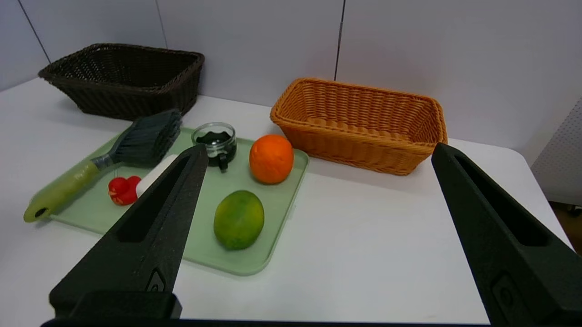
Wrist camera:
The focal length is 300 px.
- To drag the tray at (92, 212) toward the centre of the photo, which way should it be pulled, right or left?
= right
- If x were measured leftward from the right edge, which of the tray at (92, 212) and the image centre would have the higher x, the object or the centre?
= the object
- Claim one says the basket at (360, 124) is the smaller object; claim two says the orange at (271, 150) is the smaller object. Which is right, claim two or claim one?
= claim two
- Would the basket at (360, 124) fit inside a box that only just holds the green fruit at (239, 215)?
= no
